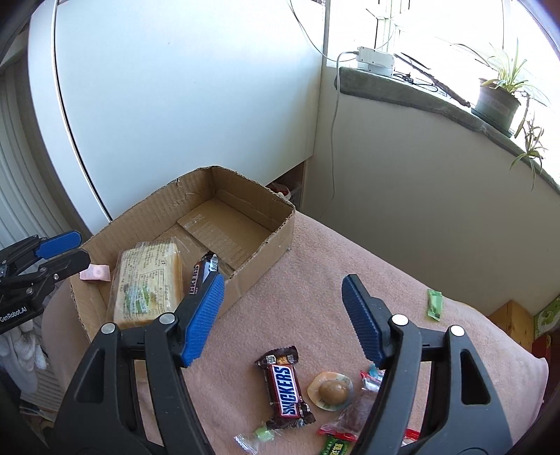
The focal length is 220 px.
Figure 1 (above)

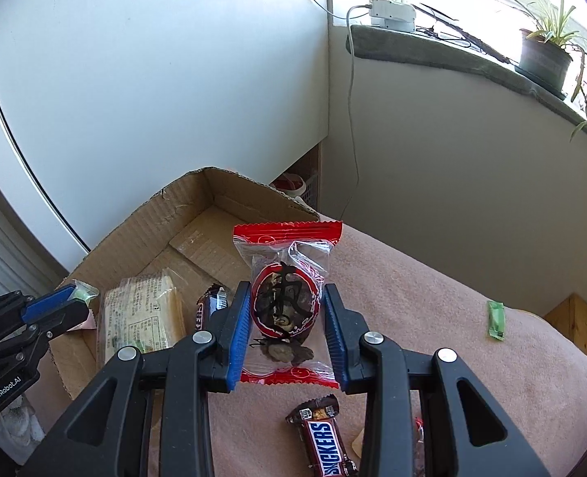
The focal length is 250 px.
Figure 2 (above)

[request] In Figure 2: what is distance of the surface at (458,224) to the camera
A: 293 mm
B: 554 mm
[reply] B
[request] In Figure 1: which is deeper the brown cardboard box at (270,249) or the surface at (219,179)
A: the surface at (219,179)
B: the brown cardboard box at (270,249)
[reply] A
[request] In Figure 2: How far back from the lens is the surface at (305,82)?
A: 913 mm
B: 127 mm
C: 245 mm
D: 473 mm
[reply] D
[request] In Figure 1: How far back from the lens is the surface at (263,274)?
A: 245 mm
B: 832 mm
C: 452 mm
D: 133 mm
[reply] A
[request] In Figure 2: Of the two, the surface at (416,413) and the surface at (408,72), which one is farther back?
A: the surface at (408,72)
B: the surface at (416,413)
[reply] A
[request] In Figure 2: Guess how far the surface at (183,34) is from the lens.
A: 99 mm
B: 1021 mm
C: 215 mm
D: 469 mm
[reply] C
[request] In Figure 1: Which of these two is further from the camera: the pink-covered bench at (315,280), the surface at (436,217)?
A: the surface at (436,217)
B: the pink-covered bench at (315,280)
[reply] A
